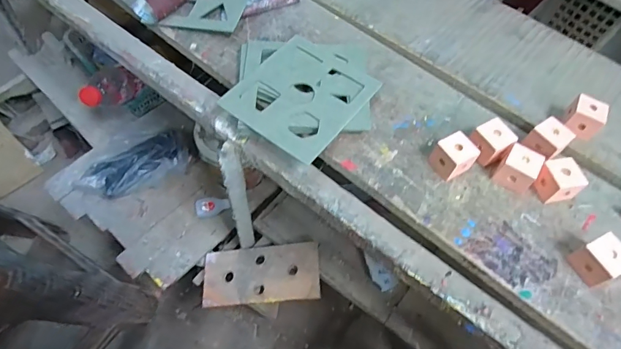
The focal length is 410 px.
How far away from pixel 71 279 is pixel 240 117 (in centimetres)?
44.5

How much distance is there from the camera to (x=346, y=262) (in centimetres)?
68.0

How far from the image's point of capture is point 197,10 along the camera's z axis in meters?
0.520

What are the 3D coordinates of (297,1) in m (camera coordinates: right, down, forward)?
(-0.017, -0.228, 0.544)

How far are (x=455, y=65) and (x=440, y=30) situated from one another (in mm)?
63

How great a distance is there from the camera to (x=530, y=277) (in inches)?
14.41

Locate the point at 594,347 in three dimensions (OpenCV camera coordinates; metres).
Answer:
(0.233, 0.142, 0.337)

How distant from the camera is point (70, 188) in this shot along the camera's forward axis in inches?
29.77

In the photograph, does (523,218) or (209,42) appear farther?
(209,42)

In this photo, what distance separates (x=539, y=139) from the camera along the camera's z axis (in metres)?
0.419

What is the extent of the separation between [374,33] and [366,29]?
12mm

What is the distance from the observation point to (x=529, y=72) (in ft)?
1.641

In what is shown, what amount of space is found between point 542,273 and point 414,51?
28.5 centimetres

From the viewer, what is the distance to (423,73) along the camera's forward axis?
1.610 feet

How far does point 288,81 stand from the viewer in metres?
0.449

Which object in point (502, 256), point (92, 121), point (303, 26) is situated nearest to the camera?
point (502, 256)

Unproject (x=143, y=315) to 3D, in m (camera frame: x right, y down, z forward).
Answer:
(-0.352, 0.297, 0.868)

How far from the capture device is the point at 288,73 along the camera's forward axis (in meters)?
0.455

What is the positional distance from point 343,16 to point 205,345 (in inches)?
29.45

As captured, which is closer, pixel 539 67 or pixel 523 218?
pixel 523 218

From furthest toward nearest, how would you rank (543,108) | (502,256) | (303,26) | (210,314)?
(210,314) > (303,26) > (543,108) > (502,256)

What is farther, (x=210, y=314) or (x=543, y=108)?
(x=210, y=314)

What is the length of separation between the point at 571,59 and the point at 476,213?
27.6 cm
